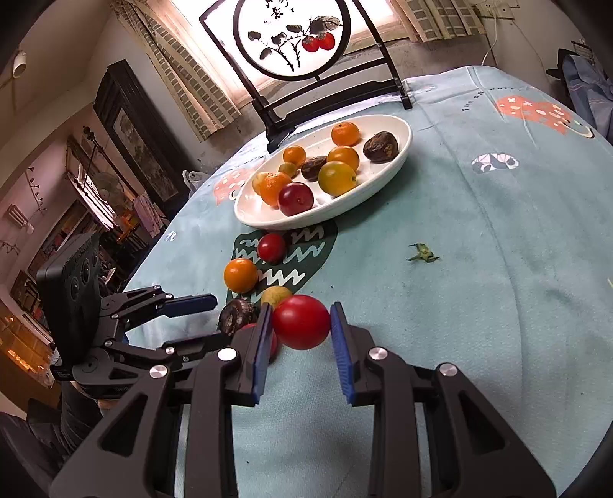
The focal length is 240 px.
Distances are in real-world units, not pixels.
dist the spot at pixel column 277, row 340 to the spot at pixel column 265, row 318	7.1 cm
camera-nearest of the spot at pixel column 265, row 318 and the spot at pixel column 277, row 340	the spot at pixel column 265, row 318
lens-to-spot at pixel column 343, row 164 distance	22.9 cm
